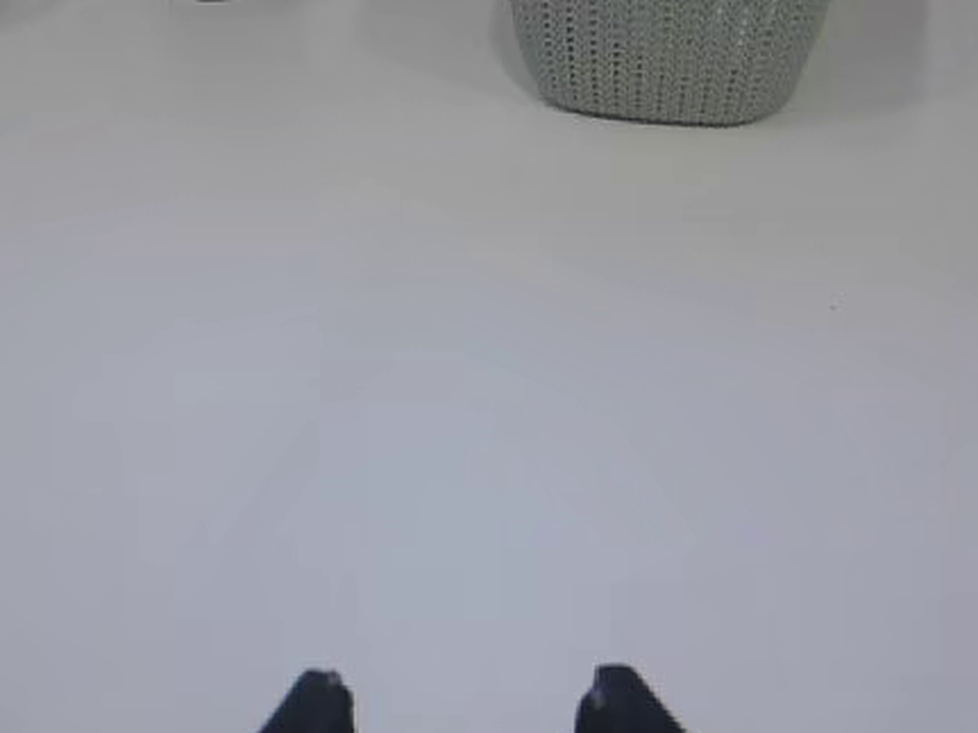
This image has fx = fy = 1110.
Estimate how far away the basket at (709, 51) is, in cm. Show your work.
Real size ≈ 12.8 cm
Opposite edges: (523, 46), (811, 46)
Apparent size = 811 − 523 = 288 px
Distance from the camera = focal length × real size / apparent size = 1110 × 12.8 / 288 = 49.3 cm
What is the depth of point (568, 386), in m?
0.430
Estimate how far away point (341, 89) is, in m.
0.559
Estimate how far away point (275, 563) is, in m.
0.389
